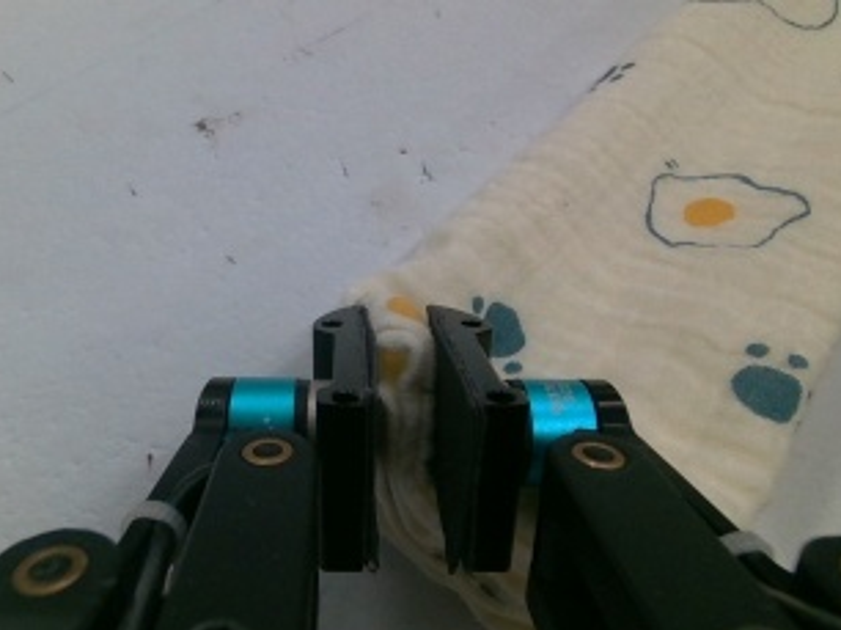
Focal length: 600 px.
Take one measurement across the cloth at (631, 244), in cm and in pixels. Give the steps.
Actual size ≈ 8.4 cm
Opposite edges: (541, 137), (792, 433)
Size in pixels = √((792 - 541)² + (433 - 137)²) = 388 px
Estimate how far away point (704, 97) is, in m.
0.163
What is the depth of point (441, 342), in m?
0.090
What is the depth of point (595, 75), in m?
0.177
